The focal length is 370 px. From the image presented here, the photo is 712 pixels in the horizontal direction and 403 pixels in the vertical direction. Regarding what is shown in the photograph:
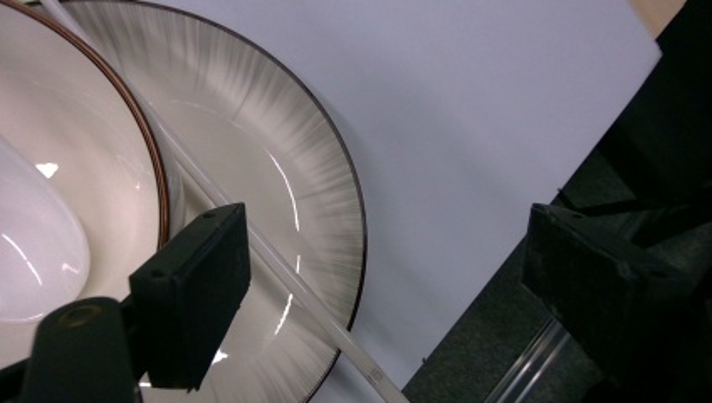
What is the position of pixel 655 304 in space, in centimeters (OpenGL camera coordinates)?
(5.2, -1.8, -6.2)

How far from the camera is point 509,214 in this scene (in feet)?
0.65

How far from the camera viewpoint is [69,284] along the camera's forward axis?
130 millimetres

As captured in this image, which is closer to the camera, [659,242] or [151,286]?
[151,286]

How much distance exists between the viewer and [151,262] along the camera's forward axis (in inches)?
2.57

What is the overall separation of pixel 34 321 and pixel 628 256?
18.0cm

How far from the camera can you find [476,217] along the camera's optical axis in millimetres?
194

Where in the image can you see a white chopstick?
[277, 272]

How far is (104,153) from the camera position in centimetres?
13.7

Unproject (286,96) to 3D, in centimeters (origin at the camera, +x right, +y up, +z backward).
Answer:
(-2.8, 4.3, -15.0)

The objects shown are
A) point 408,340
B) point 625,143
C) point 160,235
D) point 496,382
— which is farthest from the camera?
point 496,382

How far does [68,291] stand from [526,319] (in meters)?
1.03

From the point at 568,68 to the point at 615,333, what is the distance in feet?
0.63

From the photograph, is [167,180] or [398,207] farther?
[398,207]

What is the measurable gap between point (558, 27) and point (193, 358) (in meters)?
0.24

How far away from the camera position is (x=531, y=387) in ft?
3.13

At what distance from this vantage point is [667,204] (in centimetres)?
53.6

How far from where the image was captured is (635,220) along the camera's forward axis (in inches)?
41.32
